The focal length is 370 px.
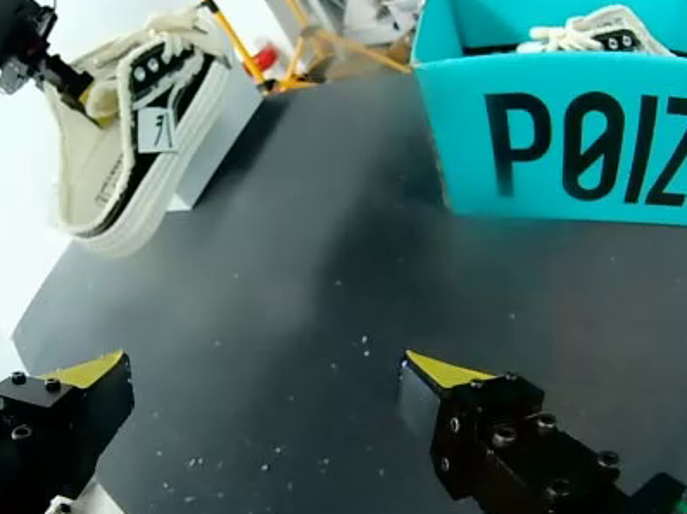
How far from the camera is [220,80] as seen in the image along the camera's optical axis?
272mm

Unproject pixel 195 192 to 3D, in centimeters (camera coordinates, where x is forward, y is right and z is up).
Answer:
(52.5, -22.6, 10.0)

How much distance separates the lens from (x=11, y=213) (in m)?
1.011

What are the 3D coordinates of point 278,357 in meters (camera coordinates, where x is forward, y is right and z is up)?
(0.315, -0.055, -0.091)

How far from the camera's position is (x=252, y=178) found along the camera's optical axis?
50.3 centimetres

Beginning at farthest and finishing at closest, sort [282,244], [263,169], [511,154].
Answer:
[263,169], [282,244], [511,154]

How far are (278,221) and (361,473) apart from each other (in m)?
0.293

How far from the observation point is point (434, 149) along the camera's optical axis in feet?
1.307

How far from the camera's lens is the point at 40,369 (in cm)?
43.5

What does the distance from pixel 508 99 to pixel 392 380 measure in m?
0.216

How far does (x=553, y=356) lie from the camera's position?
0.229m

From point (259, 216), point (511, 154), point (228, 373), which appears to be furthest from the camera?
point (259, 216)

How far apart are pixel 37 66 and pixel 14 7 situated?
0.187 feet

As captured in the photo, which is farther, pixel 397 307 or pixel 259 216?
pixel 259 216

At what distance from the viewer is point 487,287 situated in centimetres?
28.1

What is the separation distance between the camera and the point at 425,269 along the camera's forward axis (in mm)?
314

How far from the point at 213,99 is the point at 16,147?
1418 mm

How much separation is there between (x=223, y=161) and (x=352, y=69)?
1.778m

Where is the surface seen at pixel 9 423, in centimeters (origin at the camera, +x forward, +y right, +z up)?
(5.1, -7.3, -4.2)

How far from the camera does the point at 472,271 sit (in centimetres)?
29.5

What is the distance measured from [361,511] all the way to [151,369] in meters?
0.277

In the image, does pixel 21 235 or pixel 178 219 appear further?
pixel 21 235

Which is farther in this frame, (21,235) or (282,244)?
(21,235)
